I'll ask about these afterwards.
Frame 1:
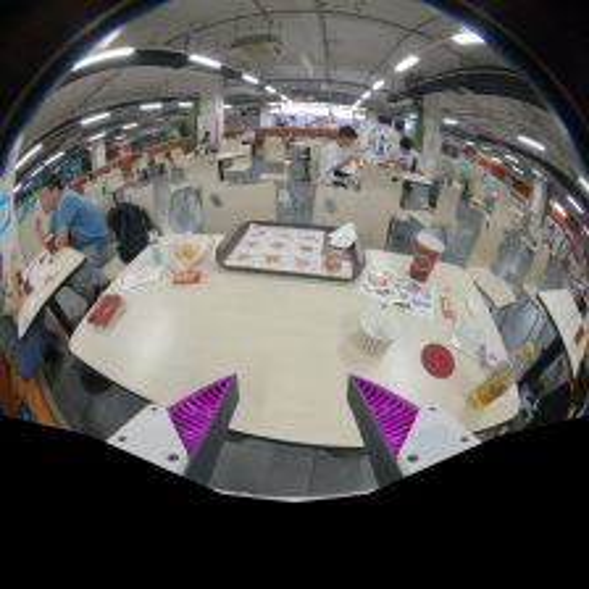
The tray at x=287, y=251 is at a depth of 67.6 cm.
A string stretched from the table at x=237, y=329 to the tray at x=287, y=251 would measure 31.0 cm.
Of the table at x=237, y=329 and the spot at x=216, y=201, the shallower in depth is the table at x=237, y=329.
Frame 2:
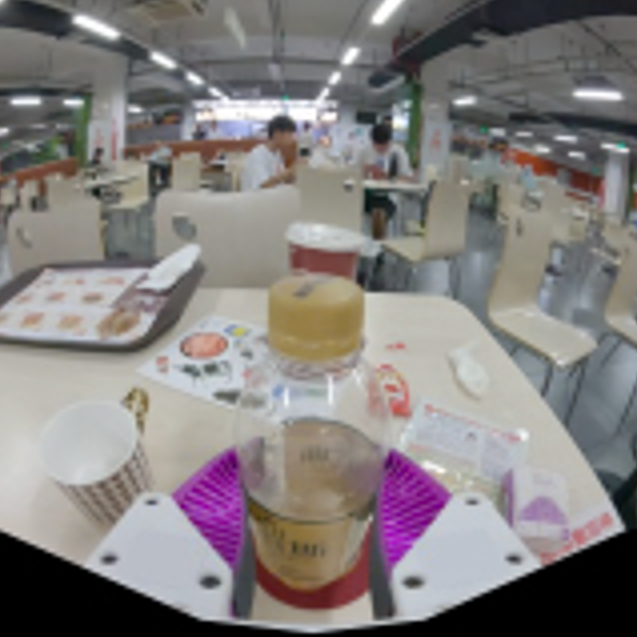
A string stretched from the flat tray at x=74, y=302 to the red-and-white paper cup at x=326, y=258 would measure 39.9 cm.
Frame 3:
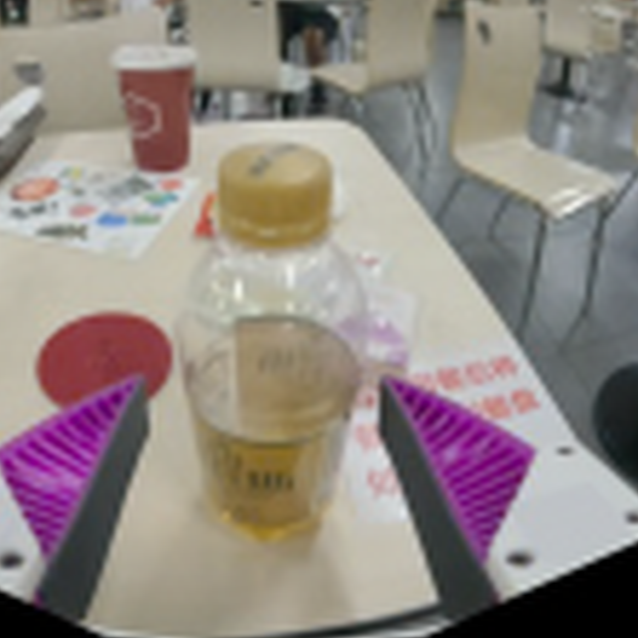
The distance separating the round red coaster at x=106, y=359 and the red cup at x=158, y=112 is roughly 27.5 cm.
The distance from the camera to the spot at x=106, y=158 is 52.1 cm.
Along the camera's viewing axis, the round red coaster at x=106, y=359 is 30.0 cm out.
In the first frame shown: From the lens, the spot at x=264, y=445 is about 89.2 cm away.
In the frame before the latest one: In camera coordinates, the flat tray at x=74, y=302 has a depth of 44.9 cm.
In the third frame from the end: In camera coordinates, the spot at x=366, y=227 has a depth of 93.1 cm.
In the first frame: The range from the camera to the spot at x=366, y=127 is 569.9 cm.
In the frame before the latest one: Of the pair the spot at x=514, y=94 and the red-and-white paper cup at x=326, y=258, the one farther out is the spot at x=514, y=94.
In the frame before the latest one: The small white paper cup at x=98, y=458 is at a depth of 21.7 cm.
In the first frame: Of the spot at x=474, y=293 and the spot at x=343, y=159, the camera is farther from the spot at x=343, y=159.
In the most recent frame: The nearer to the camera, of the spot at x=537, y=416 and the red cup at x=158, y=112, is the spot at x=537, y=416.
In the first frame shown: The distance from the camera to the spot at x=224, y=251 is 64.8 cm.
